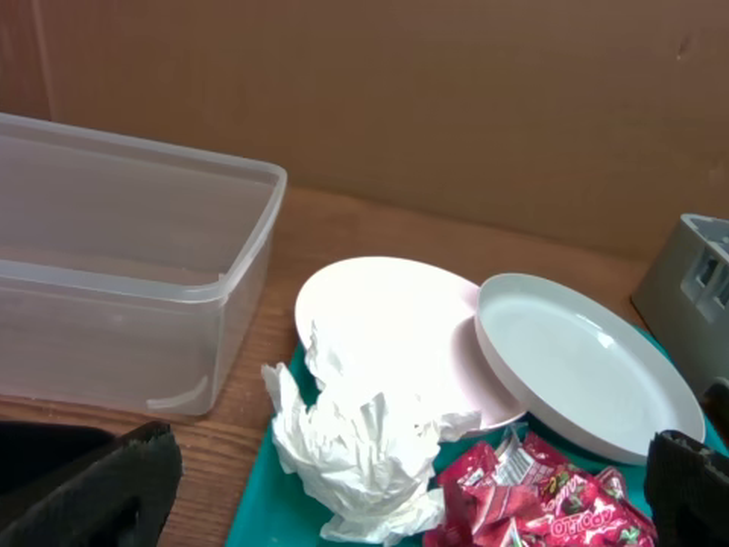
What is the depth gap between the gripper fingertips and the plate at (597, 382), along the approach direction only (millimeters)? 235 mm
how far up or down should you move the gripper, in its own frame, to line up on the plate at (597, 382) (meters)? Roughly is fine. down by 0.17 m
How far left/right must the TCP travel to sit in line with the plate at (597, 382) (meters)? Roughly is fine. right by 0.14 m
